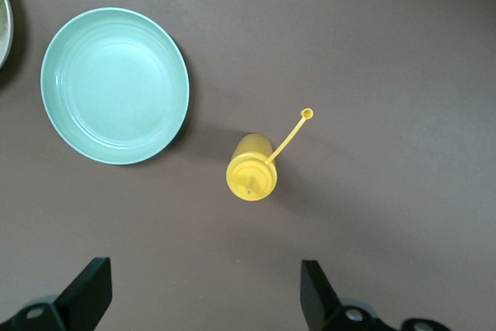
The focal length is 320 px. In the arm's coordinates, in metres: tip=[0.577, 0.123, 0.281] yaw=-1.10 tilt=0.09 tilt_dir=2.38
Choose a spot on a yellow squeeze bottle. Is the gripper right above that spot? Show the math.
Yellow squeeze bottle: at (251, 172)
Going straight down, the gripper lands at: (229, 191)
Error right in the picture: about 0.020 m
Error up in the picture: about 0.020 m
Picture right, in the arm's axes = (cos(yaw), sin(yaw)) = (cos(-1.10), sin(-1.10)) = (0.454, -0.891)
Picture up, in the arm's axes = (-sin(yaw), cos(yaw)) = (0.891, 0.454)
Move = error right * picture right + error up * picture up = 0.020 * (0.454, -0.891) + 0.020 * (0.891, 0.454) = (0.027, -0.009) m
New position = tip + move = (0.577, 0.123) + (0.027, -0.009) = (0.604, 0.114) m
Length of the move = sqrt(0.027^2 + (-0.009)^2) = 0.028 m
Lined up (within 0.02 m)? 0.028 >= 0.02, so no
